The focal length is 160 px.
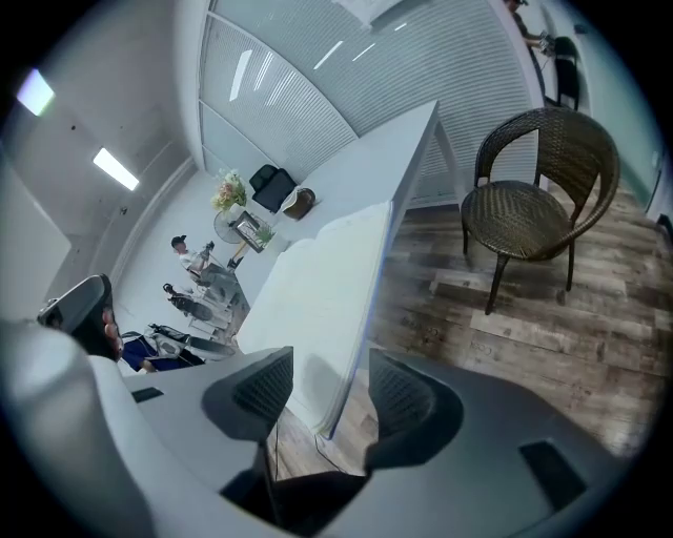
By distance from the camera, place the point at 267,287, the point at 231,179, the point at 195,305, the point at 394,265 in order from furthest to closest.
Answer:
the point at 195,305 → the point at 394,265 → the point at 231,179 → the point at 267,287

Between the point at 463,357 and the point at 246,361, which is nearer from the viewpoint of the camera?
the point at 246,361

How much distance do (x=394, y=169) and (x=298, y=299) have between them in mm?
270

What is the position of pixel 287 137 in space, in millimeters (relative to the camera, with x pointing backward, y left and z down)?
(-1172, 429, -1235)

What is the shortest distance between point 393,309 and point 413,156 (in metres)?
0.84

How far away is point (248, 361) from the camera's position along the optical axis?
0.07 meters

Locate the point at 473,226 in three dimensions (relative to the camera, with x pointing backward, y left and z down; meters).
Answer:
(-0.433, -0.480, -0.155)

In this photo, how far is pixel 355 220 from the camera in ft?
0.74

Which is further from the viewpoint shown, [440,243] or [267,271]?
[440,243]

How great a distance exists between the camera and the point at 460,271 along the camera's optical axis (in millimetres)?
750

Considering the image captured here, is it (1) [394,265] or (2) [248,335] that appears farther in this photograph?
(1) [394,265]

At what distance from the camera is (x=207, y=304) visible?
2.73m

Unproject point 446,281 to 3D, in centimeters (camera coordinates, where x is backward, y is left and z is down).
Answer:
(-78.1, -62.6, 5.4)

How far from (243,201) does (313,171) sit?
25.56 inches

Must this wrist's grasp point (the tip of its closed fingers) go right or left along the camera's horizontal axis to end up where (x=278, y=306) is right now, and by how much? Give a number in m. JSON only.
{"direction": "left", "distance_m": 0.063}

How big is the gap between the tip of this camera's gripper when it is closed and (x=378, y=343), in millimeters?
886

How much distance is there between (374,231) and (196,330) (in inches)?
173.22

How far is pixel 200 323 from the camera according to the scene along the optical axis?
9.450ft

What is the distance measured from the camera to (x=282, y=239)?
1.254ft

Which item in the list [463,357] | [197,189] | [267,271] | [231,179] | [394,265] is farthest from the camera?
[197,189]

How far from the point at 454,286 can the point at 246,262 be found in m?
1.10

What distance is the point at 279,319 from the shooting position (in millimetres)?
171

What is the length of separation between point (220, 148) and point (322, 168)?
2166 millimetres

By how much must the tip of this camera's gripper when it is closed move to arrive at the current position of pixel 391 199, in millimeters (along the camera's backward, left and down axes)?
(-94, -86, -153)

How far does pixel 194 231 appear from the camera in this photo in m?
2.71

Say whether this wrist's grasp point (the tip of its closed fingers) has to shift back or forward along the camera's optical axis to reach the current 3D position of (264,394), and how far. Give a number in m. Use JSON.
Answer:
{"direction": "back", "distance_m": 0.043}

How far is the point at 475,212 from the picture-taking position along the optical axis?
1.477 feet
